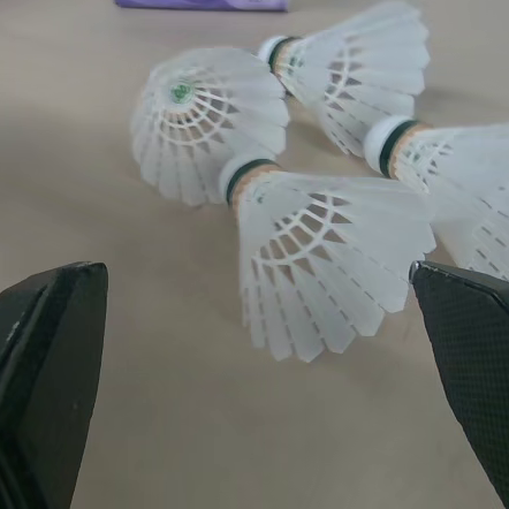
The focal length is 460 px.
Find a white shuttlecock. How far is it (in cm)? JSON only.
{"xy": [212, 105], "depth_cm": 18.9}
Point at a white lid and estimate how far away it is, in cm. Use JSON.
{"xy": [379, 134], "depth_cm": 18.6}
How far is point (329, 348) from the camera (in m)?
0.134
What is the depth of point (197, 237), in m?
0.179
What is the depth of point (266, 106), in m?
0.188
